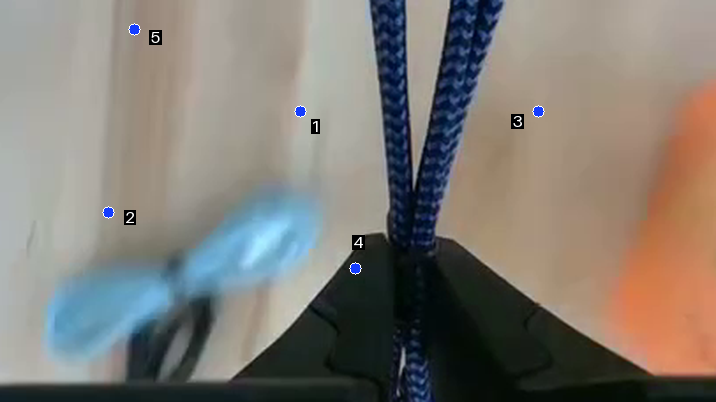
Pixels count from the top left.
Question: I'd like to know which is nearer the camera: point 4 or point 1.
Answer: point 4

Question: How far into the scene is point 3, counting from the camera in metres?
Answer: 0.217 m

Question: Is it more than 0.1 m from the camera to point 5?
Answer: yes

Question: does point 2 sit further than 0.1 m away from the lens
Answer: yes

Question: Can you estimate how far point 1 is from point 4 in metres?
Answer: 0.138 m

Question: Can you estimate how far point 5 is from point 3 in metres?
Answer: 0.158 m

